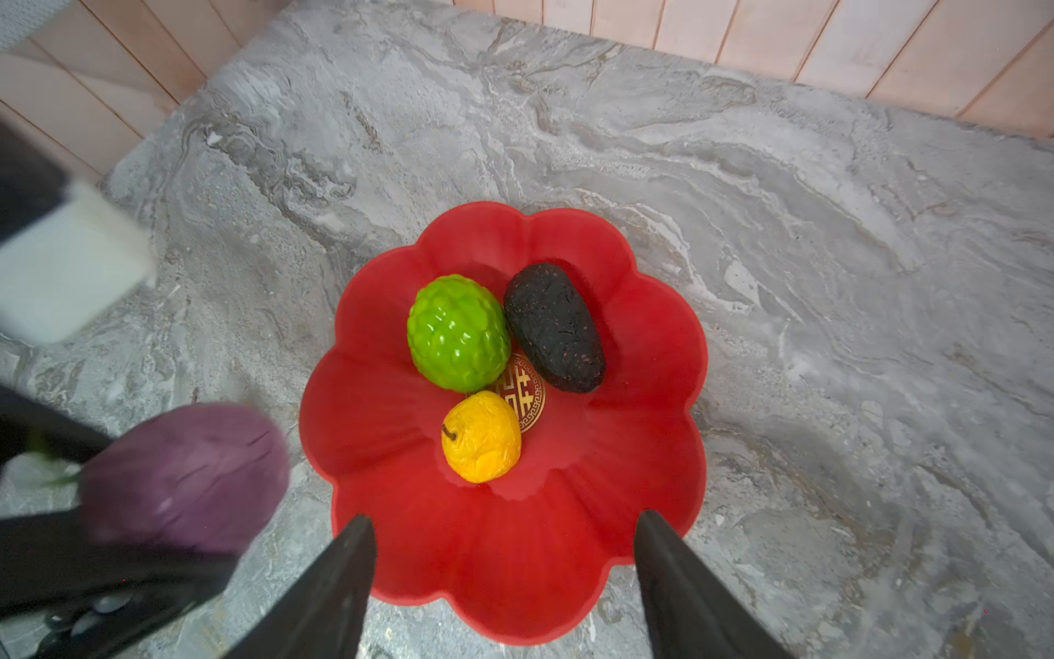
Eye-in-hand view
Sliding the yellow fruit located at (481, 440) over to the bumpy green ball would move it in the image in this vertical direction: up.
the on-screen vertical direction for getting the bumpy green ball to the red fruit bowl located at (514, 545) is down
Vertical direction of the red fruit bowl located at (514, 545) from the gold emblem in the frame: down
